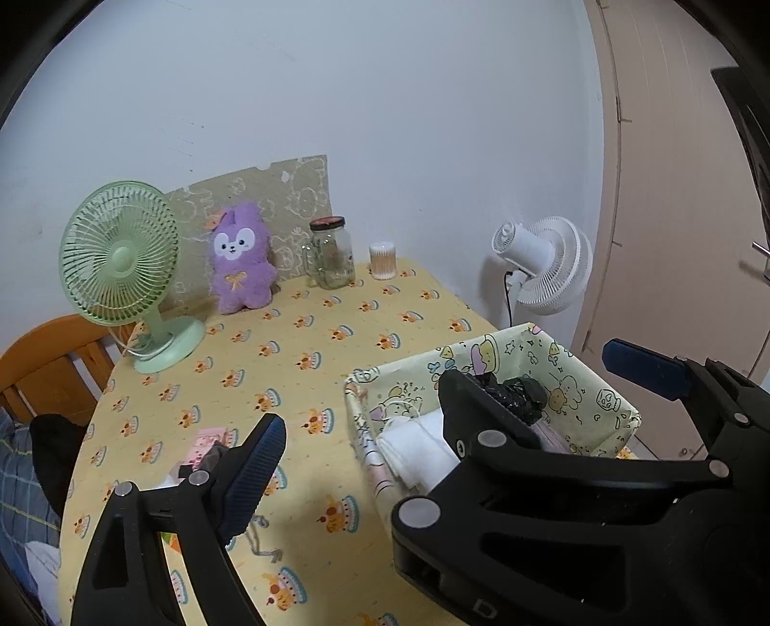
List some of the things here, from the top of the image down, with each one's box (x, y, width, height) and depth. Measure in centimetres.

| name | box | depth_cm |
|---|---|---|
| purple plush toy | [212, 202, 65, 112] | 52.6 |
| glass mason jar | [302, 216, 53, 73] | 57.4 |
| white fan | [492, 217, 101, 106] | 68.8 |
| cotton swab container | [369, 242, 28, 38] | 60.6 |
| pink packet | [182, 428, 45, 42] | 28.4 |
| white cloth | [151, 462, 31, 27] | 22.6 |

